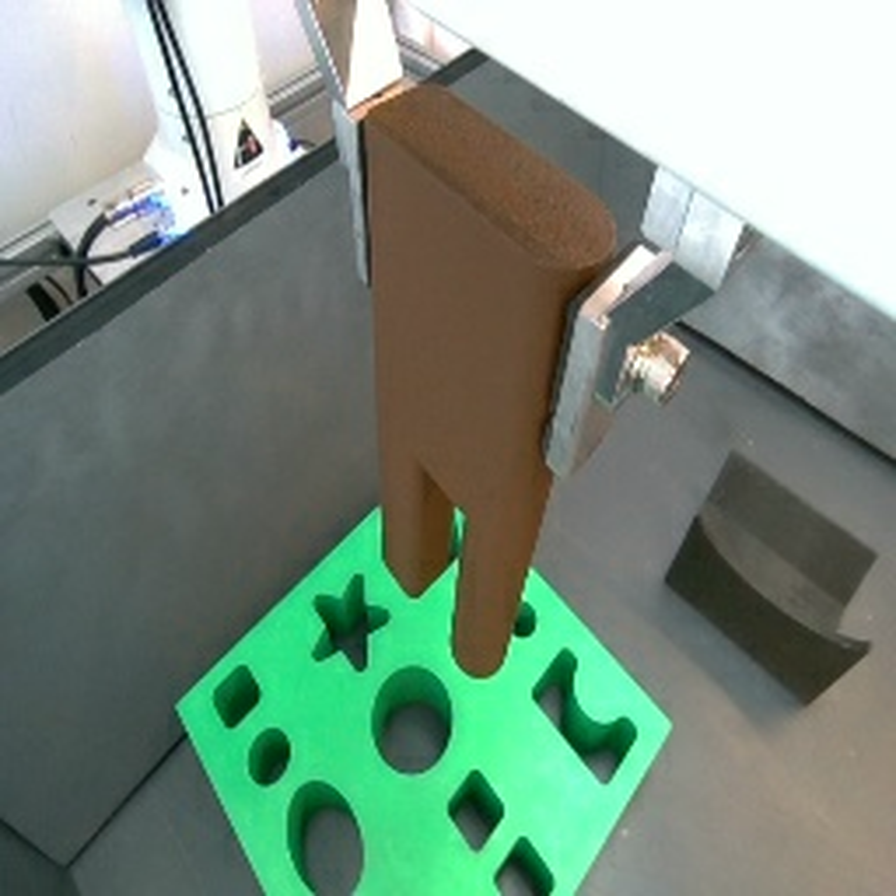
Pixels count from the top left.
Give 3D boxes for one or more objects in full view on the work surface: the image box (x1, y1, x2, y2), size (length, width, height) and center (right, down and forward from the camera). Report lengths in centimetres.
1. dark gray curved block: [665, 455, 875, 704], [11.9, 11.1, 6.5], [25.7, 6.7, 43.2] cm

